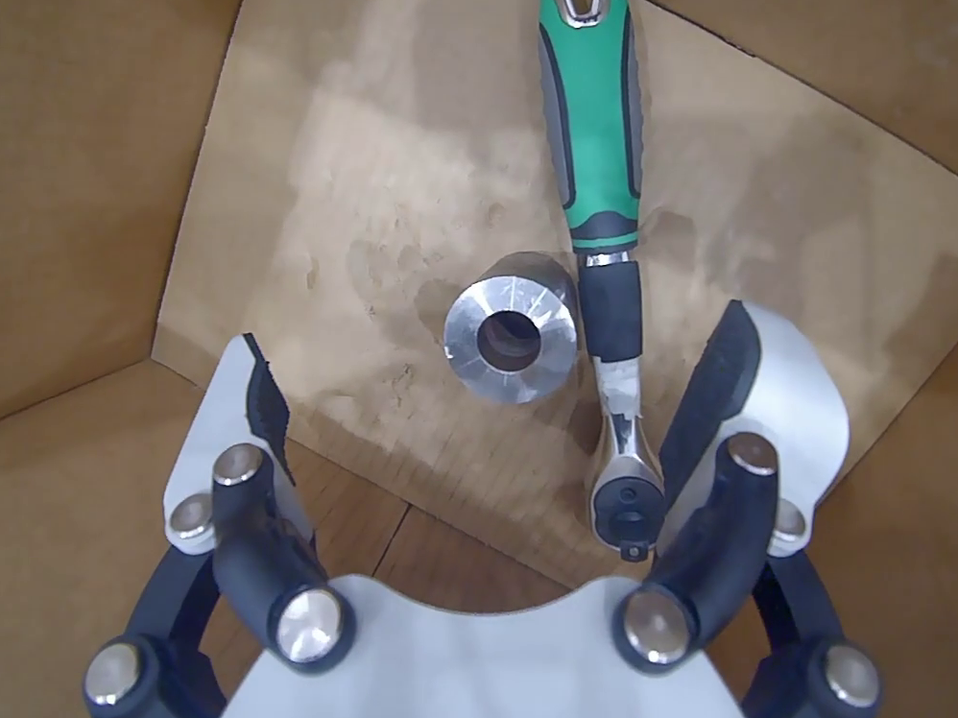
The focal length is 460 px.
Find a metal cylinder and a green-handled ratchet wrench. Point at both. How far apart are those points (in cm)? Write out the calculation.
Metal cylinder: pixel (508, 332), depth ≈ 14.8 cm
Green-handled ratchet wrench: pixel (589, 65), depth ≈ 13.7 cm
Difference in the image plane ≈ 8.6 cm
Depth difference = 14.8 - 13.7 = 1.1 cm
Distance = sqrt(difference in the image plane^2 + depth difference^2) = sqrt(8.6^2 + 1.1^2) = 8.7 cm
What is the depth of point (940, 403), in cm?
15.0
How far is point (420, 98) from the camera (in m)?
0.166
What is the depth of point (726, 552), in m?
0.066
